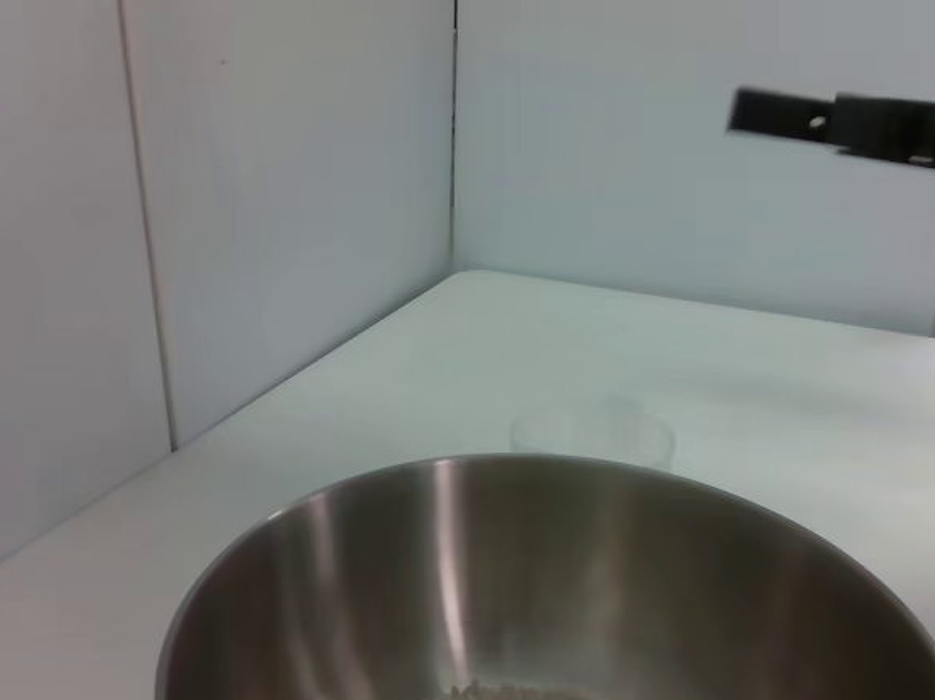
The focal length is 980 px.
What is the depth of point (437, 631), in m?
0.39
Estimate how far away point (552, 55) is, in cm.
78.5
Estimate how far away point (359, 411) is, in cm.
62.2
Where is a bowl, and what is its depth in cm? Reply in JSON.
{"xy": [453, 598], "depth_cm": 39.1}
